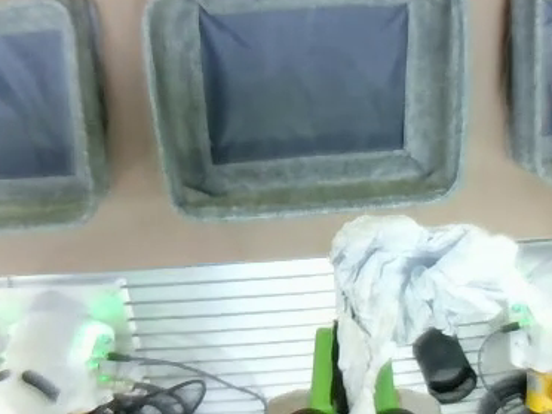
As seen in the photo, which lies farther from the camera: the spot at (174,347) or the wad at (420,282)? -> spot at (174,347)
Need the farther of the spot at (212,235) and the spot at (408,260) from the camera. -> spot at (212,235)
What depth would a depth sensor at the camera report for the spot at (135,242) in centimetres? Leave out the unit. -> 60.5
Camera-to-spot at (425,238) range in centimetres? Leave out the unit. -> 13.6
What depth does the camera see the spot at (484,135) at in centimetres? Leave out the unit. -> 56.4
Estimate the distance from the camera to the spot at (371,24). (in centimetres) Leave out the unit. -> 51.1
